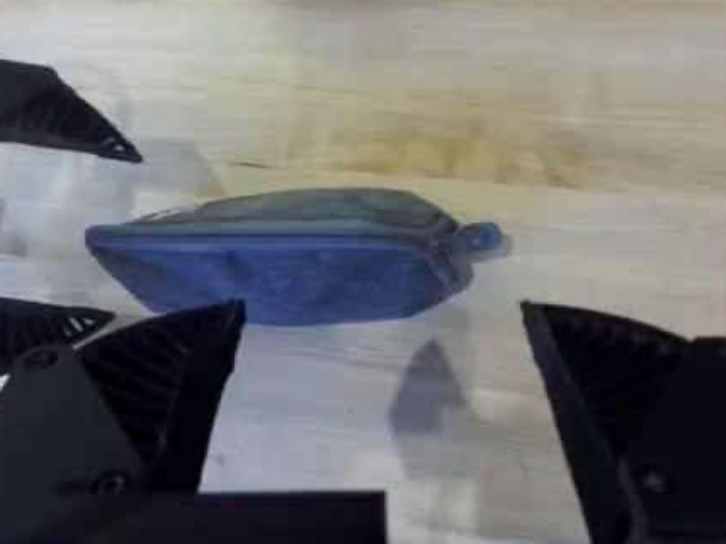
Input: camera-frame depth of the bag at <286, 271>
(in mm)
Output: Around 363 millimetres
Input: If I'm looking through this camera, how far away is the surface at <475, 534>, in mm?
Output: Around 380 millimetres
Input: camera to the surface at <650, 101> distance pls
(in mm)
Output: Around 407 millimetres
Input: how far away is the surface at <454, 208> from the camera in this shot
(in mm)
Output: Around 425 millimetres
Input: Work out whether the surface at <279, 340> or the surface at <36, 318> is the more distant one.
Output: The surface at <279, 340>
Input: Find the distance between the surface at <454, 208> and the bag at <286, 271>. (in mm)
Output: Around 131 millimetres
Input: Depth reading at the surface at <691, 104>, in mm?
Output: Around 400 millimetres
